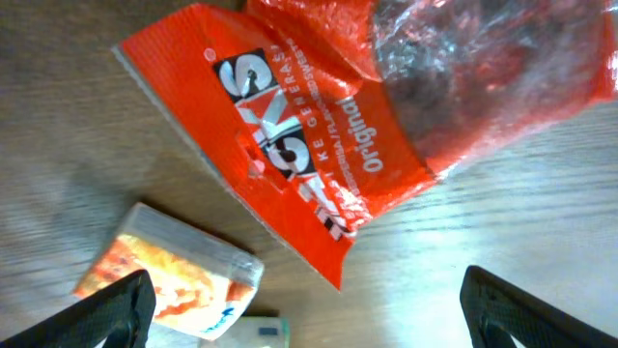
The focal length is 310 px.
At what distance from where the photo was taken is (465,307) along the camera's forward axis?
94 millimetres

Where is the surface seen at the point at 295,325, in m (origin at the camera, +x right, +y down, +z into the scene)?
(-0.010, 0.104, 0.216)

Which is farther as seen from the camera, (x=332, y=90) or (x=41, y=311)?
(x=41, y=311)

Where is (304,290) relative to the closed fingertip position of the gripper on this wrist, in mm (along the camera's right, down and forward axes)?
(-2, 40, 104)

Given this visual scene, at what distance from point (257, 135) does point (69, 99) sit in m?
0.08

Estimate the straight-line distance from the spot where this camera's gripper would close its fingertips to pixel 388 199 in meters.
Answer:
0.04

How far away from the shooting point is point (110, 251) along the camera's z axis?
0.15m

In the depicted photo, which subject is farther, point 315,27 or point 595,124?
point 595,124

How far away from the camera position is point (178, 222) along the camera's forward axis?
0.519ft

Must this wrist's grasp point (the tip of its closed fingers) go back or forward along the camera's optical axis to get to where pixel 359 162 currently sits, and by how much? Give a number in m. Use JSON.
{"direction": "forward", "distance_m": 0.018}

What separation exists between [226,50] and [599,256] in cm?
27.6

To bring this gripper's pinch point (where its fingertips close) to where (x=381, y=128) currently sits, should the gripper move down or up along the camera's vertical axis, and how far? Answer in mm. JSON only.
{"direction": "up", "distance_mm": 50}

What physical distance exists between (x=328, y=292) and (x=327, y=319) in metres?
0.03

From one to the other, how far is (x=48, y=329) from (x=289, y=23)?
0.10 metres

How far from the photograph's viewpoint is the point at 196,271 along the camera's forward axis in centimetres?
15.6

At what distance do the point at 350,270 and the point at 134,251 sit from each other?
0.394 ft

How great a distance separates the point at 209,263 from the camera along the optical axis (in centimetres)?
15.9

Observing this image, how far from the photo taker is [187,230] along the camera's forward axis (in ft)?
0.53

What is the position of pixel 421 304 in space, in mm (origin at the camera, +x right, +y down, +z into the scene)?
(79, 92, 221)

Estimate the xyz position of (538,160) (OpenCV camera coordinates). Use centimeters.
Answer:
(12.5, -0.7, 17.0)

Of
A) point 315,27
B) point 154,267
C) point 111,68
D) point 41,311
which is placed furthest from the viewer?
point 41,311

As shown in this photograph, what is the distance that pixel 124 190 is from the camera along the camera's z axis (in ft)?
0.49

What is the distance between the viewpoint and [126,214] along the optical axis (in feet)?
0.51

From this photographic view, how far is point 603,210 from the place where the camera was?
19.5cm

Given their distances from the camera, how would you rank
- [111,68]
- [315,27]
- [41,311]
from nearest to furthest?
[315,27], [111,68], [41,311]

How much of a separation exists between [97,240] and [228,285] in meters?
0.07

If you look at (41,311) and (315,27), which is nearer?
(315,27)
